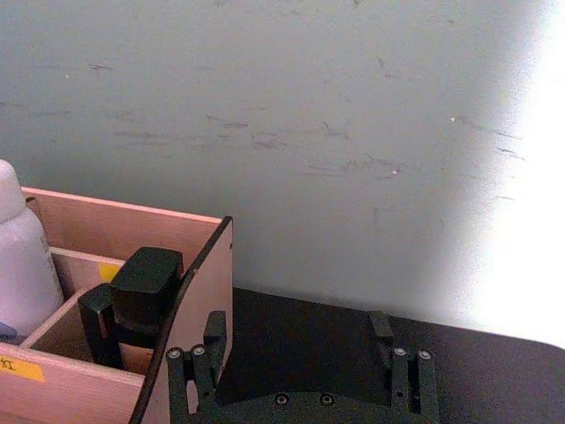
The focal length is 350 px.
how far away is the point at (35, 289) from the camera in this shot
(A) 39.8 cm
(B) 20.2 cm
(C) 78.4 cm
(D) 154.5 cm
B
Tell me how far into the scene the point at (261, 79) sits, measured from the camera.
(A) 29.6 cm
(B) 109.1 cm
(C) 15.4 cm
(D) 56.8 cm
A
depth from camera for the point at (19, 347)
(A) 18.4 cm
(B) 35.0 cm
A
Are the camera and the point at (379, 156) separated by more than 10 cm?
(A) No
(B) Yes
B
